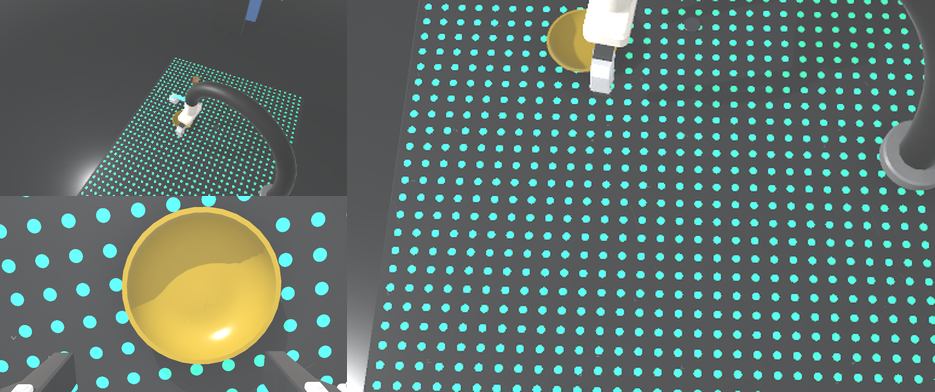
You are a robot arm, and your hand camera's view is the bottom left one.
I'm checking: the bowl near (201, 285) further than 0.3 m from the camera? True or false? False.
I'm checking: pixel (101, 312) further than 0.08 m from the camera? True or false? True.
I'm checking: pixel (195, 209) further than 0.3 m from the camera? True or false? False.
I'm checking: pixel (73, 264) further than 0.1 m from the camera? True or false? True.
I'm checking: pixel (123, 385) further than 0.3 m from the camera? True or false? False.
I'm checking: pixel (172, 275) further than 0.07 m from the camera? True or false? True.
